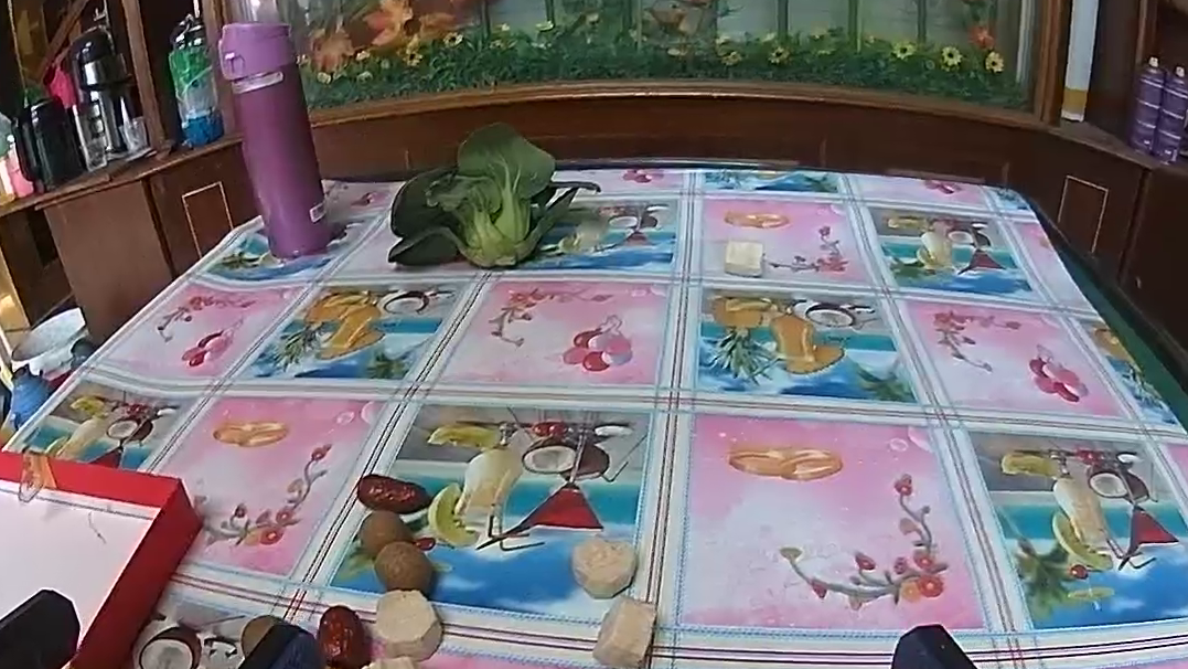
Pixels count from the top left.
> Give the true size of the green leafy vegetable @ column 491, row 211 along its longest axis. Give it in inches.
5.1 in
